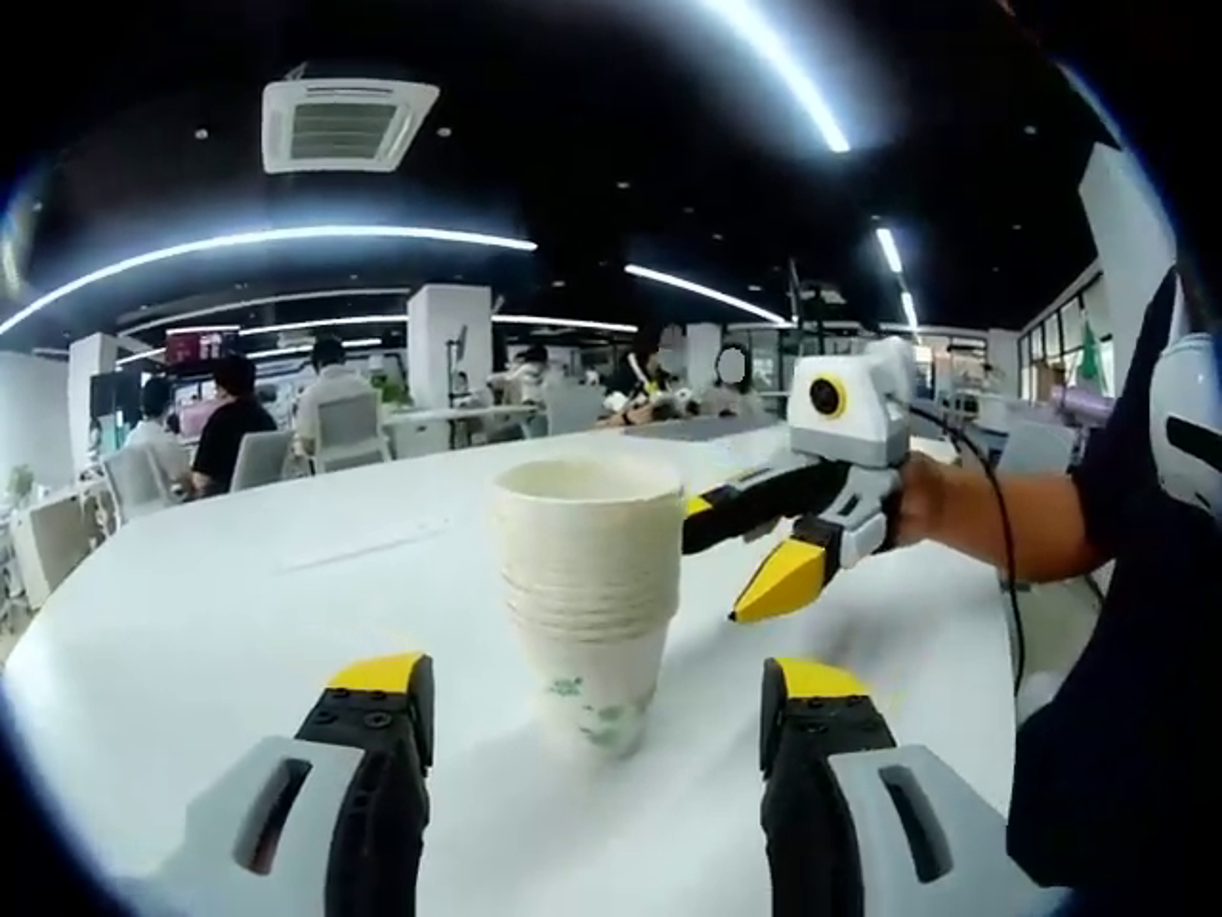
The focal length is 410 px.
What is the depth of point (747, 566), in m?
0.359
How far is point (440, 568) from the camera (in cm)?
37.0
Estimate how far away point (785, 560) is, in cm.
16.6
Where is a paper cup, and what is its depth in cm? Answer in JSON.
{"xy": [596, 686], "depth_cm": 14.0}
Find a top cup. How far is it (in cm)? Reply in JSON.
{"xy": [587, 526], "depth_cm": 11.3}
